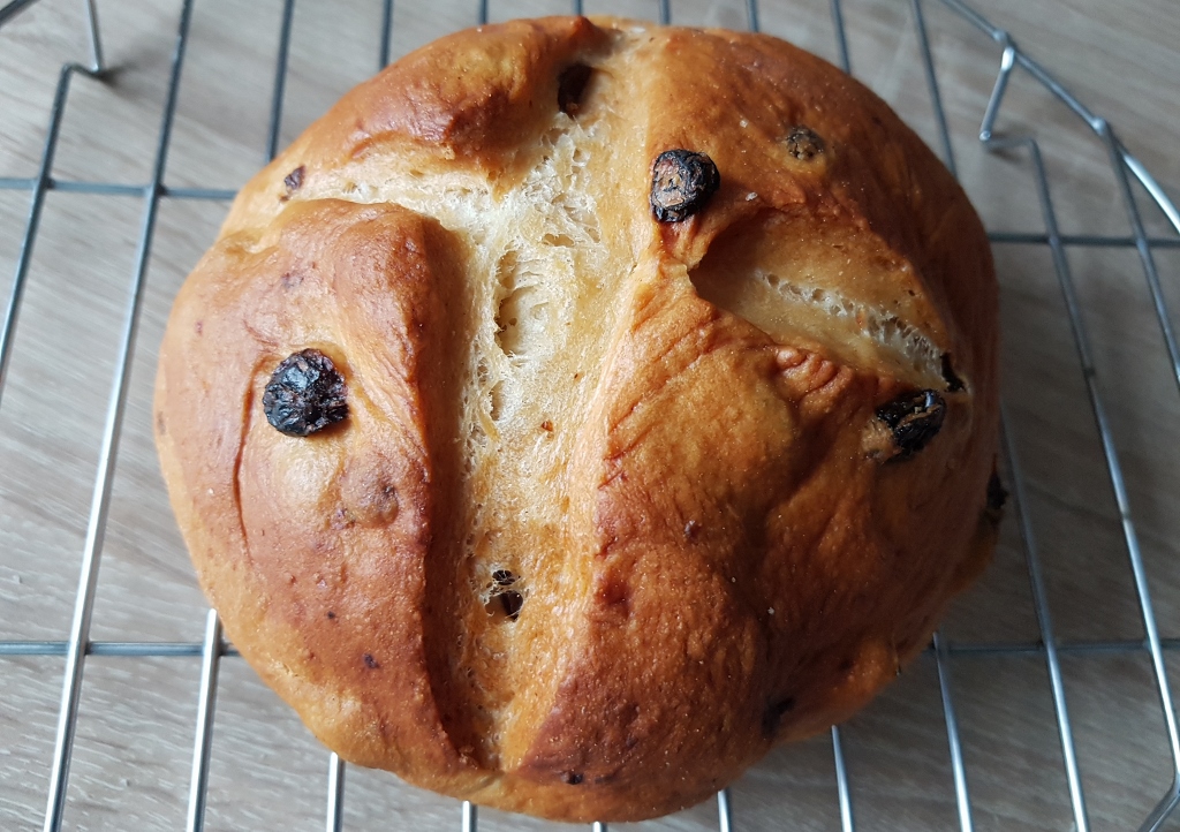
How wide is the burnt raisin @ x=304, y=394, for grasping purposes? Use a full sentence.
To fit around the burnt raisin @ x=304, y=394, the fingers should spread 1.2 cm.
How wide is the round bread loaf @ x=587, y=413, so I know how far to open the claw? Use a full sentence.
Side to side, the width of the round bread loaf @ x=587, y=413 is about 12.6 cm.
What's the depth to the burnt raisin @ x=304, y=394? Use a full sentence.
Relative to the camera, the burnt raisin @ x=304, y=394 sits at a depth of 18.4 cm.
Find the distance between the round bread loaf @ x=587, y=413 and the camera. Use a full sentence.
The camera depth at the round bread loaf @ x=587, y=413 is 18.3 cm.
